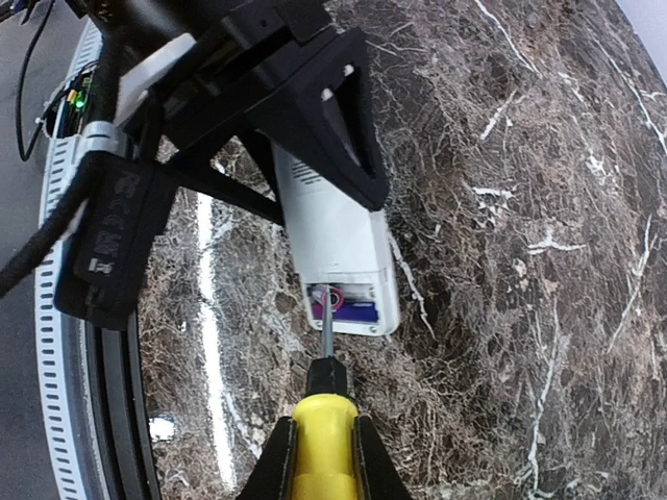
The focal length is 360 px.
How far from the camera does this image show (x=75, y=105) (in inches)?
12.80

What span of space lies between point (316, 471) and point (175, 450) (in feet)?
0.820

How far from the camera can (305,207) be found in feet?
0.585

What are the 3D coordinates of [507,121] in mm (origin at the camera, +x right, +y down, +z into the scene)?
(180, -127, 304)

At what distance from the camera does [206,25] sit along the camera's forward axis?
0.102 meters

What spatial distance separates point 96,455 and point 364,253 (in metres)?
0.303

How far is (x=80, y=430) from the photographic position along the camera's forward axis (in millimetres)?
248

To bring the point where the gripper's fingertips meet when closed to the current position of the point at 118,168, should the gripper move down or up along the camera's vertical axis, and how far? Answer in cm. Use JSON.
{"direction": "up", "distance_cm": 7.6}

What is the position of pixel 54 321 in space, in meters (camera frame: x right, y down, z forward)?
(-0.256, 0.067, 0.269)

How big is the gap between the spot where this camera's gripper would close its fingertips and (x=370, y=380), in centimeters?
17.7

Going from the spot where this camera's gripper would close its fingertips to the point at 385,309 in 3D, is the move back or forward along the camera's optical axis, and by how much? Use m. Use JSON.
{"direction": "forward", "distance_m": 0.078}

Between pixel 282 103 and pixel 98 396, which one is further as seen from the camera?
pixel 98 396

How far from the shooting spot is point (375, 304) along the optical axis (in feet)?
0.569

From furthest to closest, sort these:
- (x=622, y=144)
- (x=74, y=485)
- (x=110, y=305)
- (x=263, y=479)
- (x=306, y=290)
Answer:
1. (x=622, y=144)
2. (x=74, y=485)
3. (x=306, y=290)
4. (x=110, y=305)
5. (x=263, y=479)

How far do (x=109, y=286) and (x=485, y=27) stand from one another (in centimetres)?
44.0

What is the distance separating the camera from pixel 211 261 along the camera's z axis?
281mm

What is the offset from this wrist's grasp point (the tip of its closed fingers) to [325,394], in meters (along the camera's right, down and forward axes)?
(0.000, -0.012, 0.000)

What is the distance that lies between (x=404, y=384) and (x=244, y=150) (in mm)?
236

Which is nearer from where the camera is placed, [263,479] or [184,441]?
[263,479]

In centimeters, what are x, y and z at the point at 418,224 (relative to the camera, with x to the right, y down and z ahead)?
(7.7, -2.2, 28.5)

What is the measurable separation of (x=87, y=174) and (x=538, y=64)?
0.438 metres

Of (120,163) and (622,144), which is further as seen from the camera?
(622,144)

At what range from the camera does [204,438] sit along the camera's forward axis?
0.826ft

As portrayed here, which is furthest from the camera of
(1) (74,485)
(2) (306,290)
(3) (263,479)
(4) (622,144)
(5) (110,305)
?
(4) (622,144)

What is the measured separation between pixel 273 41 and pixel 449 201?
0.227 m

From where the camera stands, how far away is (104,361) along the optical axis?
0.869 ft

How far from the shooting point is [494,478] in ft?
0.787
